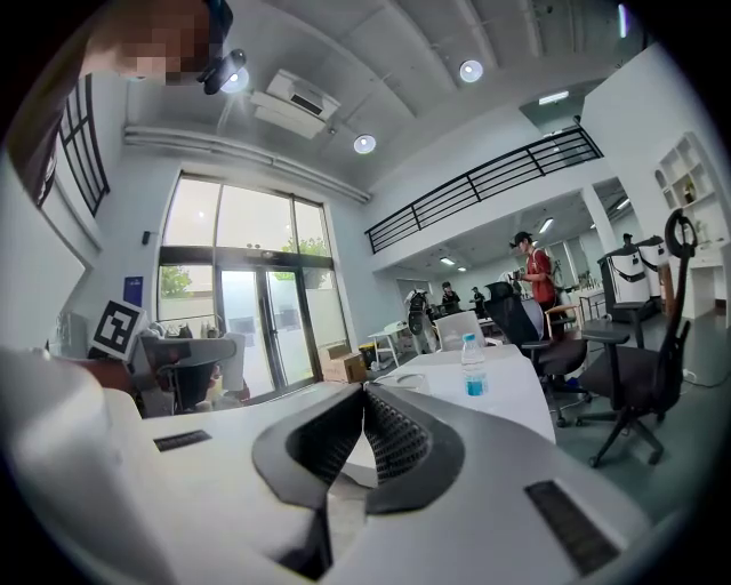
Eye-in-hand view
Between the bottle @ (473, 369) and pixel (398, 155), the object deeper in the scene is pixel (398, 155).
